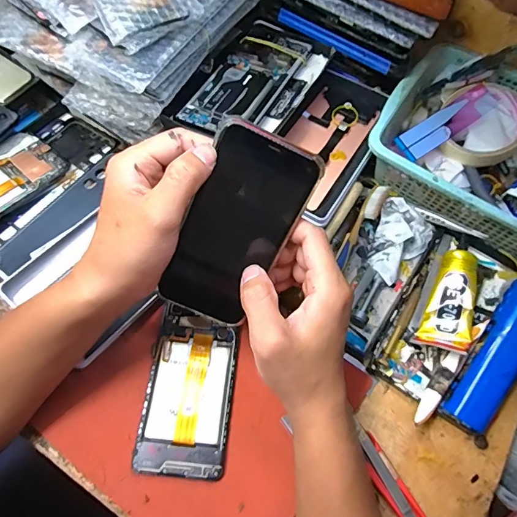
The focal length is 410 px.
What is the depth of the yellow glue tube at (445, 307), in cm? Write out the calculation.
Edges: (470, 252), (436, 347)
Real size across the line of sight ≈ 9.7 cm
Apparent size = sqrt((470 - 436)^2 + (347 - 252)^2) = 101 px
Distance from the camera = focal length * real size / apparent size = 410 * 9.7 / 101 = 39.4 cm
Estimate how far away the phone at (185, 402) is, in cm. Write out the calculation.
Edges: (196, 314), (176, 476)
Real size across the line of sight ≈ 14.1 cm
Apparent size = sqrt((196 - 176)^2 + (476 - 314)^2) = 163 px
Distance from the camera = focal length * real size / apparent size = 410 * 14.1 / 163 = 35.5 cm
